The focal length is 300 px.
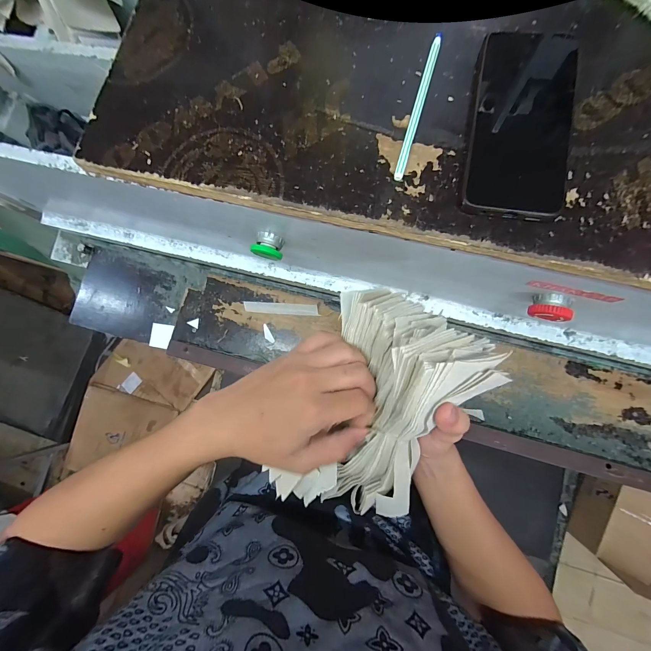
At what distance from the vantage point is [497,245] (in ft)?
0.80

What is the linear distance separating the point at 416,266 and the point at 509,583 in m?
0.38

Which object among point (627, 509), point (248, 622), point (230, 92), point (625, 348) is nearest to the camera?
point (248, 622)

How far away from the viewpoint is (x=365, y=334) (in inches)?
10.44

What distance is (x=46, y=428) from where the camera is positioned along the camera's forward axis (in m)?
1.71

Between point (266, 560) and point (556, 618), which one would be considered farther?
point (556, 618)

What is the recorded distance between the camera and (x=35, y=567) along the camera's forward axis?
9.53 inches

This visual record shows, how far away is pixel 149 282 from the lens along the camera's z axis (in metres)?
0.64

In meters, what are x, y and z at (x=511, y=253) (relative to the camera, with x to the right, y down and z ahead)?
(0.150, -0.058, 0.244)

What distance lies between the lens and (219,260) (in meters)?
0.51

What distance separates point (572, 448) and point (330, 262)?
491 mm

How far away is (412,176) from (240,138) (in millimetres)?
161

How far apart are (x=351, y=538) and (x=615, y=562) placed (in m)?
1.52

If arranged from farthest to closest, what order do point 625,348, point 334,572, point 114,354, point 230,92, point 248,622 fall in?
point 114,354
point 625,348
point 230,92
point 334,572
point 248,622

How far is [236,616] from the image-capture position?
19.4 cm

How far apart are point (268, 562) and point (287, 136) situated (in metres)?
0.36

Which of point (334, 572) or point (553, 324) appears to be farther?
point (553, 324)

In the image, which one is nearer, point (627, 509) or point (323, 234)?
point (323, 234)

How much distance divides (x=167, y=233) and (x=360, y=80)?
0.39 m

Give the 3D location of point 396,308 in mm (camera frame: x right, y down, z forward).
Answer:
(61, -15, 262)

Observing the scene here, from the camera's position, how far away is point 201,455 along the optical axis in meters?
0.25

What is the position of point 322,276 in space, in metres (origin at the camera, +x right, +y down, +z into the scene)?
(-0.005, -0.077, 0.479)

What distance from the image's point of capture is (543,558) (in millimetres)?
1297
